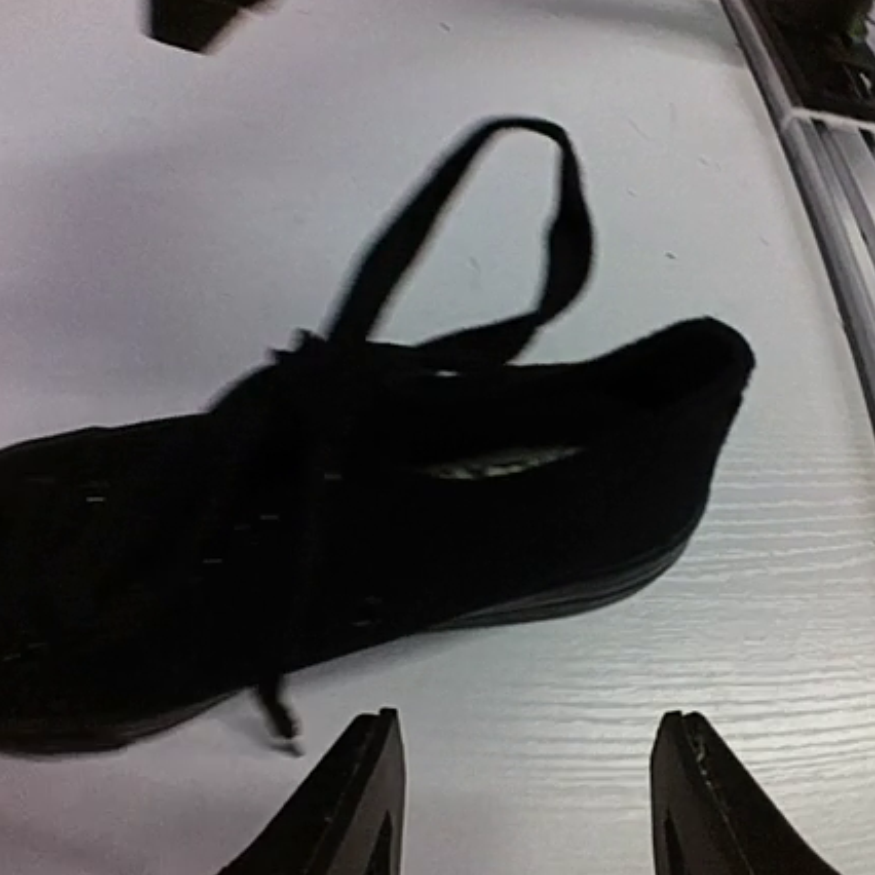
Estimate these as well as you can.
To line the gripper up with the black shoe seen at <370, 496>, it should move 36 millimetres to the left and 4 millimetres up.
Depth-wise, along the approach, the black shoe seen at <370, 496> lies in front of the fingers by 58 millimetres.
